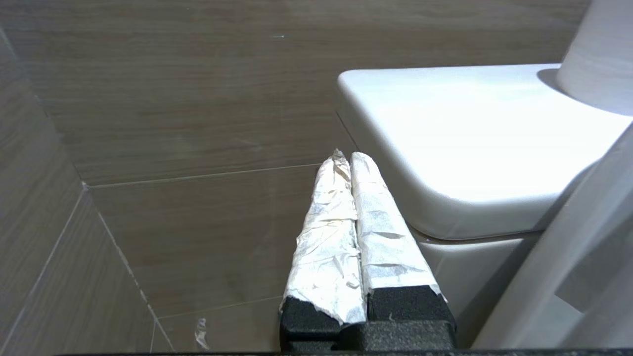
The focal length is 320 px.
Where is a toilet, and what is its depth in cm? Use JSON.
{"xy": [484, 144], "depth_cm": 17.7}
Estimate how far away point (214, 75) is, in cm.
33.5
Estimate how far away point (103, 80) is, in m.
0.307
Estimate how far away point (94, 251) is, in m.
0.388
